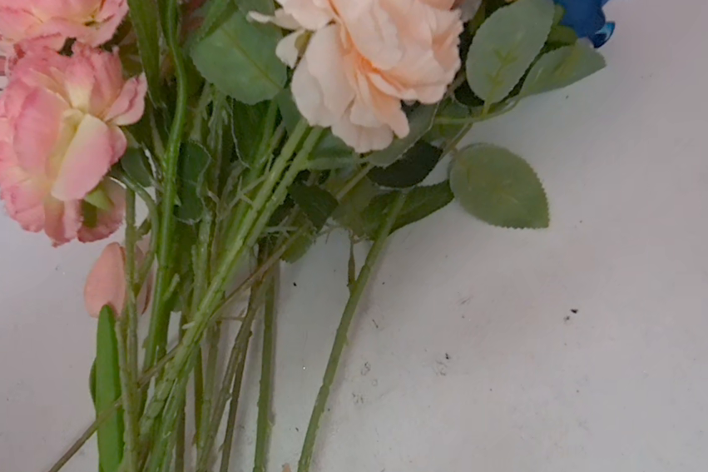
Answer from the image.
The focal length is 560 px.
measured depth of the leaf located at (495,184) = 268 mm
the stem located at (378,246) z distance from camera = 262 mm
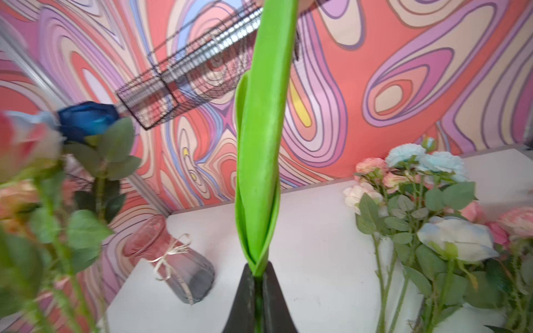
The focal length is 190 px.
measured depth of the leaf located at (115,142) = 224 mm
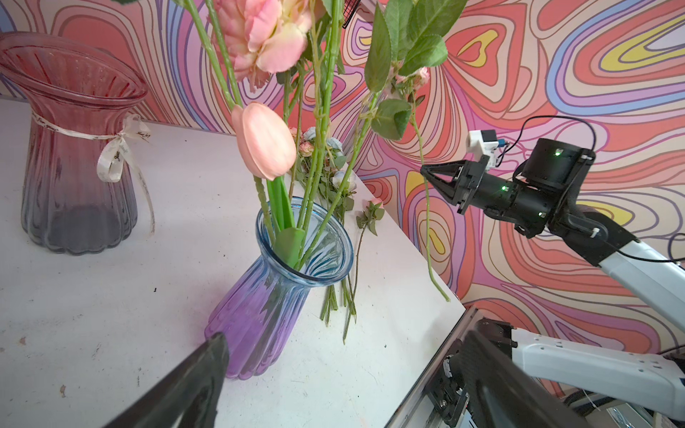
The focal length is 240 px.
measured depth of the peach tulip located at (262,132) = 145 mm
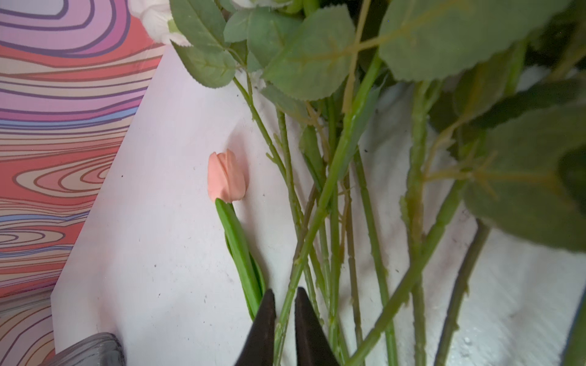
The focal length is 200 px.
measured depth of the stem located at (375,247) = 129 mm
